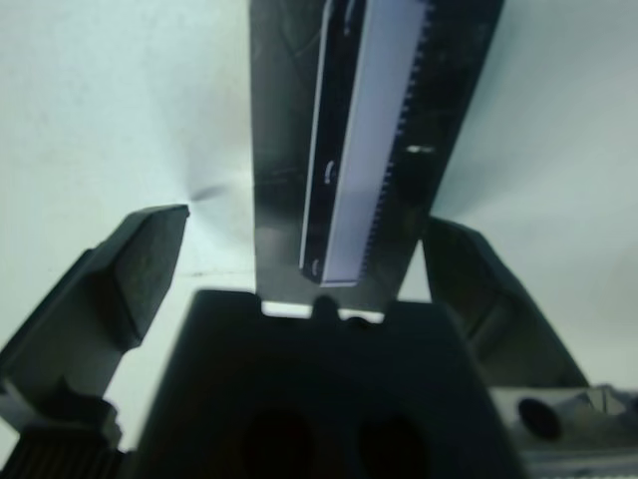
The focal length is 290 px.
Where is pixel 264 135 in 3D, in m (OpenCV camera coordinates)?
(-0.011, -0.029, 0.079)

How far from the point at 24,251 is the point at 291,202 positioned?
0.431ft

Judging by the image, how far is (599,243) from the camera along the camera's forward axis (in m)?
0.121

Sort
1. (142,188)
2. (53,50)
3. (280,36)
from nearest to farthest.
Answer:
(280,36) → (53,50) → (142,188)

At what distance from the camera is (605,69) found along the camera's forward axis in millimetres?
84

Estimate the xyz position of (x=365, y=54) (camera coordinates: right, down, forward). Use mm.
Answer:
(14, -43, 67)

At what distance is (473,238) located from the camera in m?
0.087

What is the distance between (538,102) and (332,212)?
73mm

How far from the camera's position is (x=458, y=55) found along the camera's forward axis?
6.6 cm

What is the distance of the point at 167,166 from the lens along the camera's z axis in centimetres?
10.7

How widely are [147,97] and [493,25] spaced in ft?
0.317

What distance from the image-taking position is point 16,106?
9.5 cm

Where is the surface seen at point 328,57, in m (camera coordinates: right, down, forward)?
(0.006, -0.042, 0.068)

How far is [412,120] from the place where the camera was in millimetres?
75

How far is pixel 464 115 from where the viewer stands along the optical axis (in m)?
0.074

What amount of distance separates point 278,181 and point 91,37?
6.9 cm

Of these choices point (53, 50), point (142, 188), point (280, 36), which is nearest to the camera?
point (280, 36)

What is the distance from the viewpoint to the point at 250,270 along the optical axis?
5.32 inches

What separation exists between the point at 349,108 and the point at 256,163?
1.14 inches

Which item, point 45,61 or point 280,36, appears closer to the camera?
point 280,36

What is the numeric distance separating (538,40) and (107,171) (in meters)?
0.146

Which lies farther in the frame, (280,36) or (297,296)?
(297,296)
